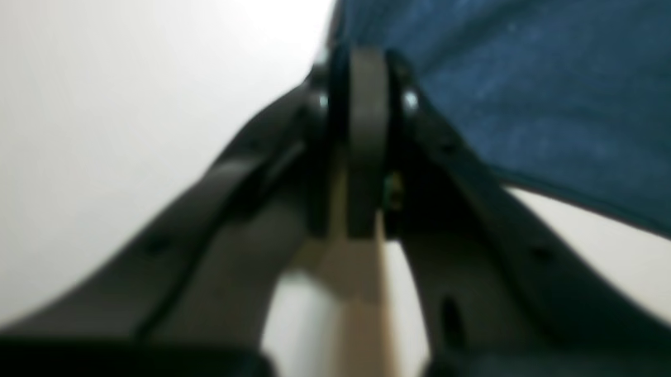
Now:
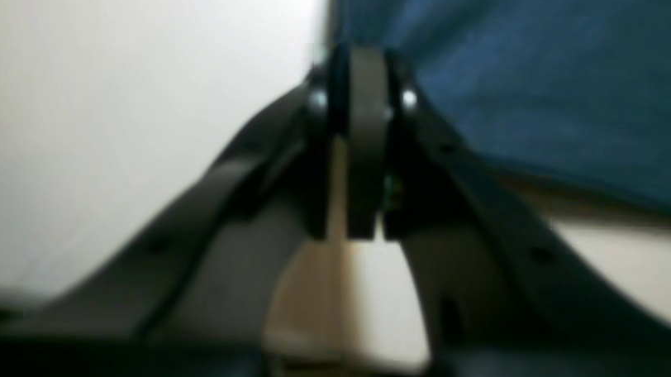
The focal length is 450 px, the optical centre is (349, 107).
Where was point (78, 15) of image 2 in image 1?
[18, 215]
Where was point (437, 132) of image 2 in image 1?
on the gripper
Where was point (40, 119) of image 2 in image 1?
out of view
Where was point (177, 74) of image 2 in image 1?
hidden
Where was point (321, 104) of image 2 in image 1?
on the gripper
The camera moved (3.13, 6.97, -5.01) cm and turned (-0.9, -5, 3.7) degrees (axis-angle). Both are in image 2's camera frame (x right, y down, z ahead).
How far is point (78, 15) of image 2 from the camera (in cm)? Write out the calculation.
Same point in image 1: (18, 215)
Lens distortion: small
With the camera's turn undone = (18, 215) rotated by (0.9, 5, -3.7) degrees = (83, 220)
Shift in y = 220 − 15 = 205 px
Pixels from centre = 220 − 107 = 113 px
Depth = (focal length × move down − pixels from centre × move ahead) ÷ shift = (450 × 6.97 − 113 × (-5.01)) ÷ 205 = (3136.5 − (-566.13)) ÷ 205 = 3702.63 ÷ 205 = 18.1 cm
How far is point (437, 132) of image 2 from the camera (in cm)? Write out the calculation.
Same point in image 1: it moves with the camera, so can't triangulate
Depth by eye ≈ 9.2 cm
